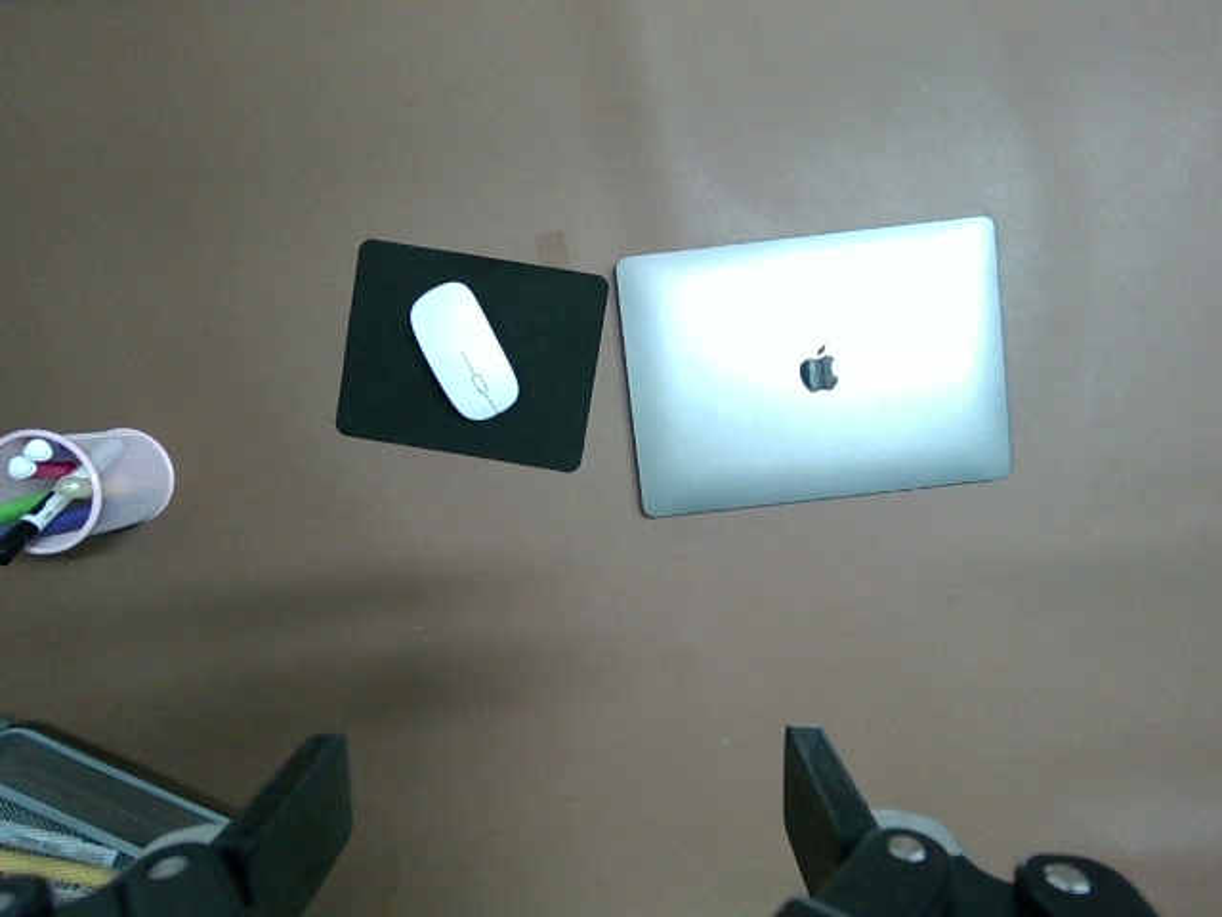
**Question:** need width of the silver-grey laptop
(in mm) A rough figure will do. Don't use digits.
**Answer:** two hundred eight millimetres

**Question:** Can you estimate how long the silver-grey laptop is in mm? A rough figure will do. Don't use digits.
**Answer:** three hundred one millimetres

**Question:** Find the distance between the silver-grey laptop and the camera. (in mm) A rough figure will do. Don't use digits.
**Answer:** five hundred ninety-five millimetres

